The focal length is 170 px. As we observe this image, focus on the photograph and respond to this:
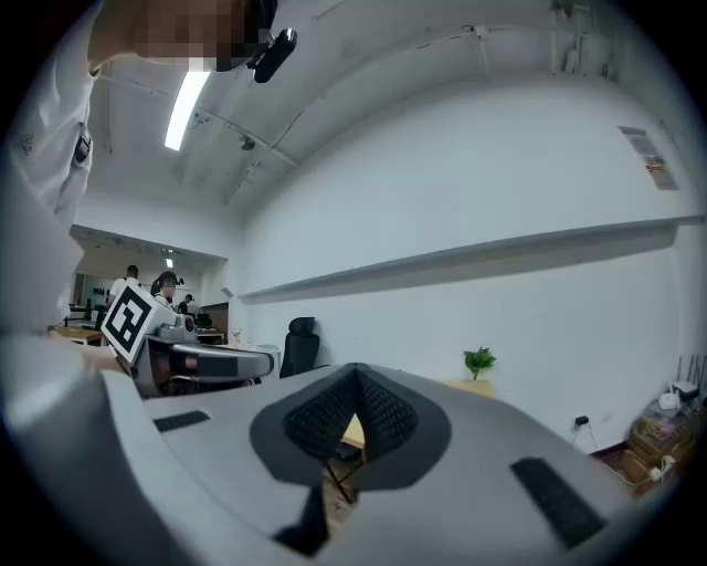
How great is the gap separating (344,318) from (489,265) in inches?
44.38

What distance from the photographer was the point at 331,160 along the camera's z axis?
1594 mm

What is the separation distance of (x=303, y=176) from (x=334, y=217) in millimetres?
1034

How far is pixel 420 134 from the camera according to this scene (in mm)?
1025

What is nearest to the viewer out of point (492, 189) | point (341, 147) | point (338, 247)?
point (492, 189)

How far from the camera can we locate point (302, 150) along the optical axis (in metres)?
1.822

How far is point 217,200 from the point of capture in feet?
8.220

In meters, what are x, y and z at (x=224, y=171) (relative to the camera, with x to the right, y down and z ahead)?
(-2.177, -1.835, 2.059)

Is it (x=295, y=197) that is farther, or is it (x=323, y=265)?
(x=295, y=197)

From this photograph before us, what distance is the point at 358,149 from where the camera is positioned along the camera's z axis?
1388mm

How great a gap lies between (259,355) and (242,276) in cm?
303.2

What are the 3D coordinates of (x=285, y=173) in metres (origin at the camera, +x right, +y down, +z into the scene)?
(-1.064, -1.665, 2.182)

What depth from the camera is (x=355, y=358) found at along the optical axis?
1.261 metres

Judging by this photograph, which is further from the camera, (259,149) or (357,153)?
(259,149)

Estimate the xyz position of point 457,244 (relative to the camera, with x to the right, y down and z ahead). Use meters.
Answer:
(0.559, -0.199, 0.810)

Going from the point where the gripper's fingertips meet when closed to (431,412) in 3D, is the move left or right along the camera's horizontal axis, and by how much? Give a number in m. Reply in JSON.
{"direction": "right", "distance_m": 0.036}

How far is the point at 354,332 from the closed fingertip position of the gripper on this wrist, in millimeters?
1251

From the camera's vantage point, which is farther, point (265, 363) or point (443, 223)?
point (443, 223)

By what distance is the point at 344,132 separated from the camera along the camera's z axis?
159.0 cm

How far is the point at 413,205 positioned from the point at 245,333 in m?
3.113

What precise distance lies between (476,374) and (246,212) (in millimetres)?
4225

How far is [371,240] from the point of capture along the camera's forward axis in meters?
1.139

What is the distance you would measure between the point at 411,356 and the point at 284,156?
264.9 cm

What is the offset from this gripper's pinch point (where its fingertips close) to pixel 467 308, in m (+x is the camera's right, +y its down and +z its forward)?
(0.679, 0.111, 0.768)

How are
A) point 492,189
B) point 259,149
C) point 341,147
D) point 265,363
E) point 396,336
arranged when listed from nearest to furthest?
point 265,363
point 492,189
point 396,336
point 341,147
point 259,149

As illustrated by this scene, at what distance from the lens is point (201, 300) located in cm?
472.1

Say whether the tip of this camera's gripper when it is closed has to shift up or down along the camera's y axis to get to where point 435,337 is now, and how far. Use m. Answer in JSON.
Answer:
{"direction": "down", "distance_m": 0.300}
